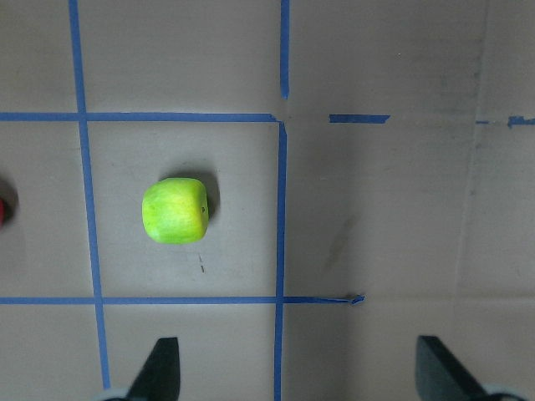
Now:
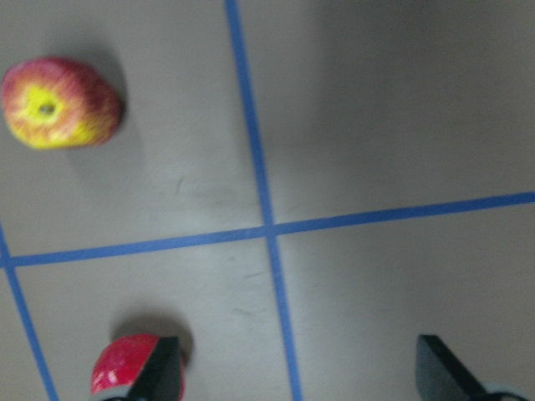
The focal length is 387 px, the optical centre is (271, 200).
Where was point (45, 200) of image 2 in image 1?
out of view
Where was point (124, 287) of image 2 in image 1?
out of view
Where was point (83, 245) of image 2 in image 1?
out of view
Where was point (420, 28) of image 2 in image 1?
out of view
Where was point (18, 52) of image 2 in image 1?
out of view
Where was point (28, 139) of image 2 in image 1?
out of view
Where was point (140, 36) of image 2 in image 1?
out of view
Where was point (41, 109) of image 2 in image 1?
out of view
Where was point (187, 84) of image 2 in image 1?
out of view
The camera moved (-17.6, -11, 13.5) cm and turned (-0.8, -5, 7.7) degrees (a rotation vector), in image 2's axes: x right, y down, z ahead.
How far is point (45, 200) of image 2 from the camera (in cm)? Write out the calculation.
In image 1: out of view, so can't triangulate
Depth ~ 33.8 cm
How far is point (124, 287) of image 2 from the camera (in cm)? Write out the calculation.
In image 1: out of view, so can't triangulate
Depth ~ 35.5 cm
